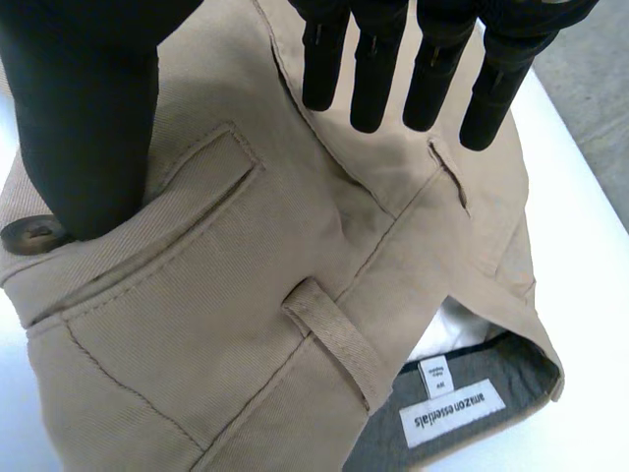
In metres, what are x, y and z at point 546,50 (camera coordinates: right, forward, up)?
(0.349, 0.567, 0.269)

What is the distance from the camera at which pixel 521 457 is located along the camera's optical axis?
226 millimetres

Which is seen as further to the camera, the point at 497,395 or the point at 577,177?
the point at 577,177

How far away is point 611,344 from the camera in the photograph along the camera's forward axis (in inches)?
13.33

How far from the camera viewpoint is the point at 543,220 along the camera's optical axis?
1.271 feet

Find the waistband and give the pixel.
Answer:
(295, 324)

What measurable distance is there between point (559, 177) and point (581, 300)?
17.1 centimetres

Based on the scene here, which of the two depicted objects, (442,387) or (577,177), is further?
(577,177)

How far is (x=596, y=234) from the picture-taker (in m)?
0.432

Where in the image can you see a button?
(35, 236)

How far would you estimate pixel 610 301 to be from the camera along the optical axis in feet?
1.235

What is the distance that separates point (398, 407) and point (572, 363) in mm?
182

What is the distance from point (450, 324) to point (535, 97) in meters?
0.439

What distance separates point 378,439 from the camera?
0.615 feet

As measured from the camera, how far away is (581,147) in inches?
20.75

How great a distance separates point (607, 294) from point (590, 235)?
0.244ft

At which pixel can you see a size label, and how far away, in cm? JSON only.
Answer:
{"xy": [454, 409], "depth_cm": 21.7}

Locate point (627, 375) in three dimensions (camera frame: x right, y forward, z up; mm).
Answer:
(269, 326, -121)

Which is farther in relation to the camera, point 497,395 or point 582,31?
point 582,31

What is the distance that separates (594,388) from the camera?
11.53 inches
